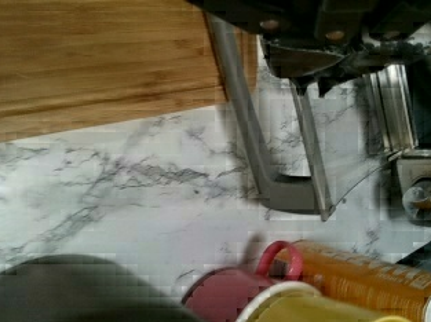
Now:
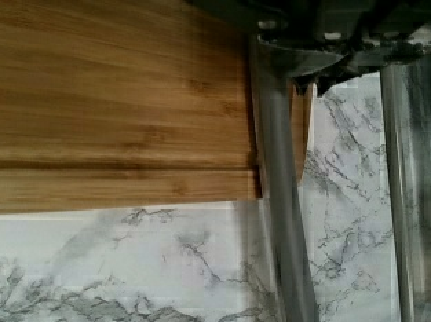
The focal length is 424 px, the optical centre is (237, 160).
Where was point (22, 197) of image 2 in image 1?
[103, 116]
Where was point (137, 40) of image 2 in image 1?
[140, 25]
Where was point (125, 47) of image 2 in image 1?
[135, 30]
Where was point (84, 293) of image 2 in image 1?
[141, 163]
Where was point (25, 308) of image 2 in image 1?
[114, 172]
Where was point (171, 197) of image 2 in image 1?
[176, 107]
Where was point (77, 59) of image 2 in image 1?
[112, 43]
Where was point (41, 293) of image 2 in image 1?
[120, 164]
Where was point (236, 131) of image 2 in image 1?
[207, 64]
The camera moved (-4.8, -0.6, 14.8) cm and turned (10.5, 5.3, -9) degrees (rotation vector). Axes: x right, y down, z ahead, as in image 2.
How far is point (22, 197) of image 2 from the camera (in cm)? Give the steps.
In image 1: (103, 116)
Lens distortion: small
Corrected for the turn = (103, 116) rotated by (-10.5, -5.3, 9) degrees = (62, 169)
Disparity in x = 62 - 22 = 40 px
Pixels from centre = 62 - 237 = -175 px
Depth = (focal length * move right - pixels from centre * move ahead) / disparity = (424 * (-4.8) - (-175) * 14.8) / 40 = (-2035.2 - (-2590)) / 40 = 554.8 / 40 = 13.9 cm
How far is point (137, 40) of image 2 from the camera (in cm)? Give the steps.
In image 1: (140, 25)
Lens distortion: small
Corrected for the turn = (140, 25) rotated by (-10.5, -5.3, 9) degrees = (119, 88)
Disparity in y = 88 - 40 = 48 px
Pixels from centre = 88 - 160 = -72 px
Depth = (focal length * move down - pixels from centre * move ahead) / disparity = (424 * (-0.6) - (-72) * 14.8) / 48 = (-254.4 - (-1065.6)) / 48 = 811.2 / 48 = 16.9 cm
